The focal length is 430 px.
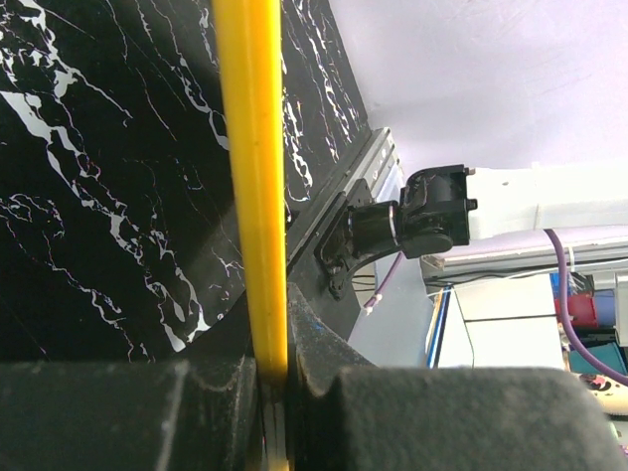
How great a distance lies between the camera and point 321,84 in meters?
0.56

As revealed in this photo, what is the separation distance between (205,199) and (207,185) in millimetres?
12

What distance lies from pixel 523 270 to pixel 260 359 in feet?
2.69

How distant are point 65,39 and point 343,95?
1.441 feet

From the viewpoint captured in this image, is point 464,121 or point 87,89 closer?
point 87,89

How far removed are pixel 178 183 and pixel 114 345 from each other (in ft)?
0.39

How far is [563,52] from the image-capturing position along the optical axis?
0.63m

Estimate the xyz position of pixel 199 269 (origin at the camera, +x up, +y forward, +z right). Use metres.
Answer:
(-0.025, 0.304, -0.083)

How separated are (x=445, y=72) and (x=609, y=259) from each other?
0.41m

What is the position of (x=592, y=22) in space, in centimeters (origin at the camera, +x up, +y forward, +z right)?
(28.5, 60.2, 37.1)

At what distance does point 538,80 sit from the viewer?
657 mm

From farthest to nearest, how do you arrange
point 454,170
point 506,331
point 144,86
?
1. point 506,331
2. point 454,170
3. point 144,86

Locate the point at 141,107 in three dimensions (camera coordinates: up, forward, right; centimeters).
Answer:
(8.5, 27.8, -11.5)

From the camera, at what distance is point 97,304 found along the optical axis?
8.99 inches

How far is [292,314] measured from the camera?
10.9cm

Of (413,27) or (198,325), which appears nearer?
(198,325)

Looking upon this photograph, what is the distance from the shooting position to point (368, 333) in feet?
1.84

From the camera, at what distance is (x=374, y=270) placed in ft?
2.00

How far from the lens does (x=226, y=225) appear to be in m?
0.34

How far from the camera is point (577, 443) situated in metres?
0.03

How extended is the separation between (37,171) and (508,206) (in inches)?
16.21

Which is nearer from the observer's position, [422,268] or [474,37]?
[474,37]

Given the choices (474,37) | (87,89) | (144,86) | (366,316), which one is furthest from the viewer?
(474,37)
